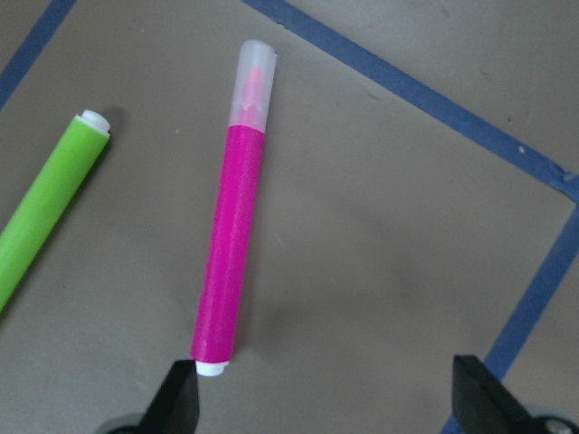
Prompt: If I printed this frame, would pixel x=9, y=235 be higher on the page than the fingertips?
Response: yes

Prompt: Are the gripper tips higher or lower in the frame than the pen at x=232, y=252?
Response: lower

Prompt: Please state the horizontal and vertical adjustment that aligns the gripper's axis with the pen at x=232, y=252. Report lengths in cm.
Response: 3.5 centimetres to the left and 4.3 centimetres up

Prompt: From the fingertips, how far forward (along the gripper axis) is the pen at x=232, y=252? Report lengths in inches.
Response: 0.3 inches

